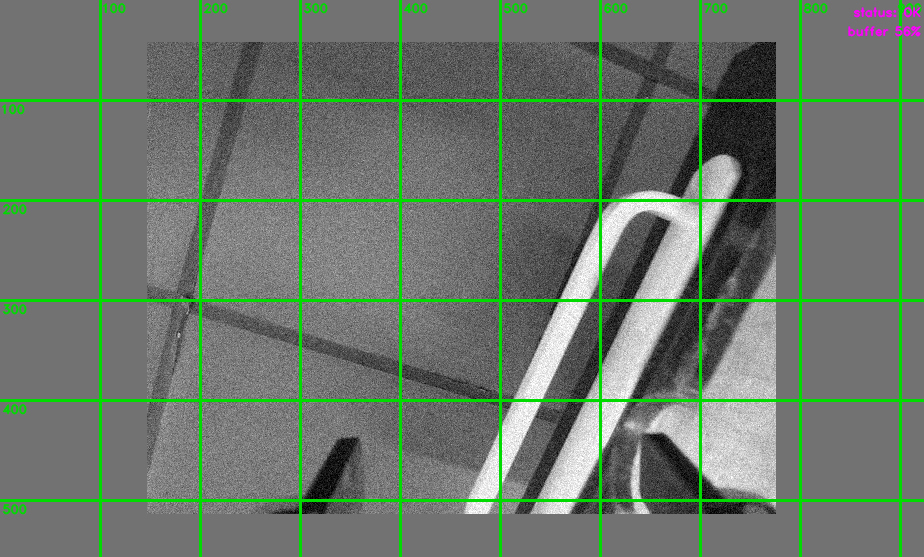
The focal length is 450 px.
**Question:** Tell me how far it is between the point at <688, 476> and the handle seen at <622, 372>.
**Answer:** approx 5.6 cm

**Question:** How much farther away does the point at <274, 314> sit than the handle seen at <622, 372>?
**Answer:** Looks like 13.3 cm.

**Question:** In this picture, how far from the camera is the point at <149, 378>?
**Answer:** Maybe 30.4 cm.

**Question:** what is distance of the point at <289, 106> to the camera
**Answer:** That's 28.0 cm.

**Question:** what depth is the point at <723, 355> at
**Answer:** About 14.3 cm.

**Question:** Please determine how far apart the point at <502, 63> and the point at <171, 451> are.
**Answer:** Estimated: 34.6 cm.

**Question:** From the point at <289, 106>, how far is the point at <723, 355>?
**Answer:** Close to 26.8 cm.

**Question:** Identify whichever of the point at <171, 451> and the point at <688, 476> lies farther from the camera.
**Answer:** It would be the point at <171, 451>.

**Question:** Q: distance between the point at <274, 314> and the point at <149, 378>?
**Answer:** That's roughly 9.5 cm.

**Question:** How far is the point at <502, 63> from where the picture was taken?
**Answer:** Its depth is about 28.8 cm.

